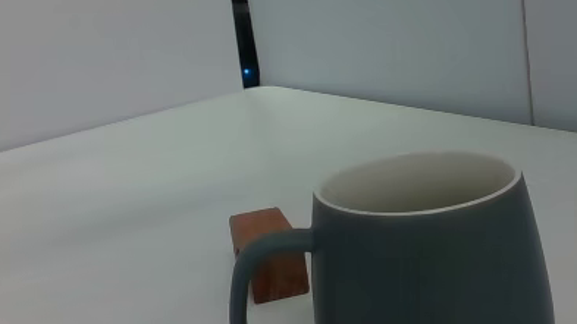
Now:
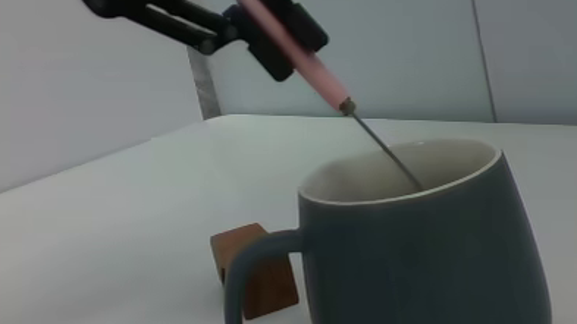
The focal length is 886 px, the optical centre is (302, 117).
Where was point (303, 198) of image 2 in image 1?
[317, 200]
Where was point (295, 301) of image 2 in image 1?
[306, 290]
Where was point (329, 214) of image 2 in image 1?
[341, 220]
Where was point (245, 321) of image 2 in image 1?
[252, 309]
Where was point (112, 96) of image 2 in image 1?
[156, 57]
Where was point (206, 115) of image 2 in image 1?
[246, 83]
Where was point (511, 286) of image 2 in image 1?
[517, 311]
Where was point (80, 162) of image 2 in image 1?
[118, 119]
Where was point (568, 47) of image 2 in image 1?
out of view
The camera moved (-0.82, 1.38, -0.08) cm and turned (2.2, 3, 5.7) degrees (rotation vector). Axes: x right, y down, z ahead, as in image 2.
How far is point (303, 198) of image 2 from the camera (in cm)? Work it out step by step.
In image 1: (317, 200)
Lens distortion: small
Without the rotation = (317, 200) rotated by (-2.2, -3, -5.7) degrees = (281, 235)
Disparity in y = 235 - 198 = 37 px
Pixels from centre = 235 - 117 = 118 px
Depth = (focal length · move down - pixels from centre · move ahead) / disparity = (886 · 1.38 - 118 · (-0.08)) / 37 = (1222.68 - (-9.44)) / 37 = 1232.12 / 37 = 33.3 cm
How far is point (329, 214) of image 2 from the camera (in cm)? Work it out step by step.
In image 1: (341, 220)
Lens distortion: small
Without the rotation = (341, 220) rotated by (-2.2, -3, -5.7) degrees = (307, 252)
Disparity in y = 252 - 214 = 38 px
Pixels from centre = 252 - 117 = 135 px
Depth = (focal length · move down - pixels from centre · move ahead) / disparity = (886 · 1.38 - 135 · (-0.08)) / 38 = (1222.68 - (-10.8)) / 38 = 1233.48 / 38 = 32.5 cm
